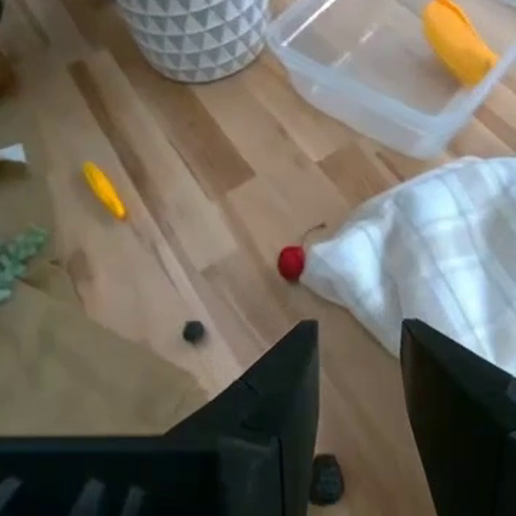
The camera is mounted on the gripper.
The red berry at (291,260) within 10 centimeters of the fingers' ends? No
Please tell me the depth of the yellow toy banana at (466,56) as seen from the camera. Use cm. Roughly 37 centimeters.
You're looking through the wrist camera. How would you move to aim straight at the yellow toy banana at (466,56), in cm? It needs 11 centimeters right and 8 centimeters up.
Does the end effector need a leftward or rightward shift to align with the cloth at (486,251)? Right, I think.
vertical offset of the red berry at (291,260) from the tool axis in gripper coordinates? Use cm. The gripper should go 6 centimeters down.
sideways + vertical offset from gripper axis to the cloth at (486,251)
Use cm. It's 10 centimeters right and 5 centimeters down in the gripper's frame.
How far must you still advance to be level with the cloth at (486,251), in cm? Roughly 19 centimeters.
